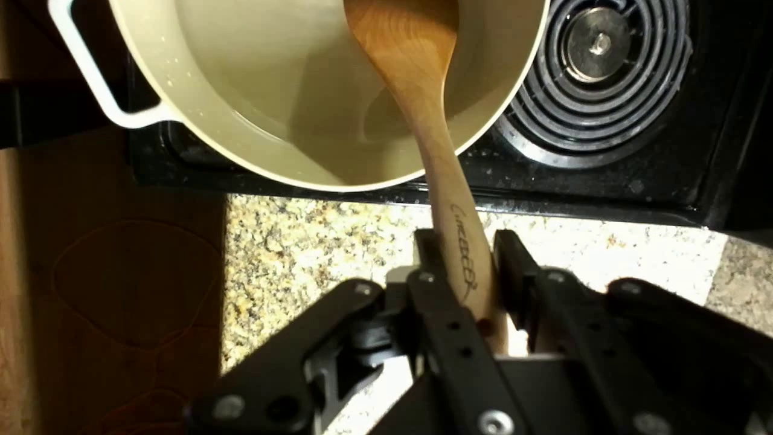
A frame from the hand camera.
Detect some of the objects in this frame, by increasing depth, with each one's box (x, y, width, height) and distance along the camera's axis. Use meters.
1. cream cooking pot: [48, 0, 500, 192]; 0.347 m
2. black coil stove: [130, 0, 643, 229]; 0.416 m

